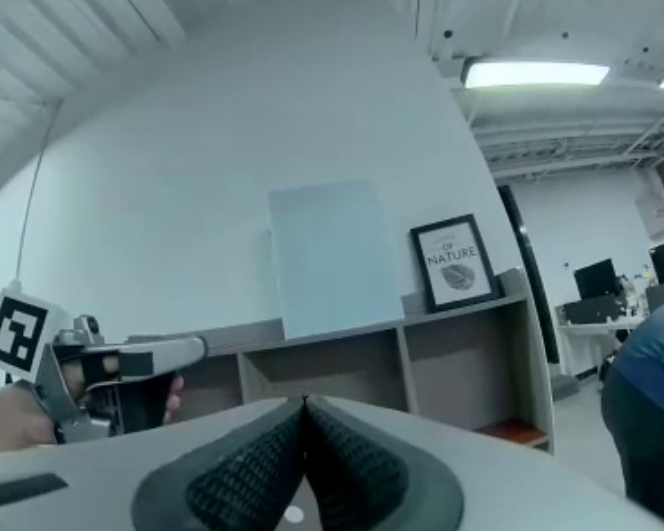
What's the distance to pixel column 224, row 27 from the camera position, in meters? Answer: Pixel column 224, row 27 sits about 0.993 m away.
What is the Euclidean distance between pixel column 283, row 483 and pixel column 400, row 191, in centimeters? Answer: Around 67.6 cm, point to point.
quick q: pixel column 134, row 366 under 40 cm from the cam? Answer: Yes.
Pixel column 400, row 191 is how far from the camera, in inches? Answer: Close to 26.6 in.
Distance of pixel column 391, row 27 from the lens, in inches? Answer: That's 33.0 in.
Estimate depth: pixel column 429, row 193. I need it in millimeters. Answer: It's about 663 mm away.
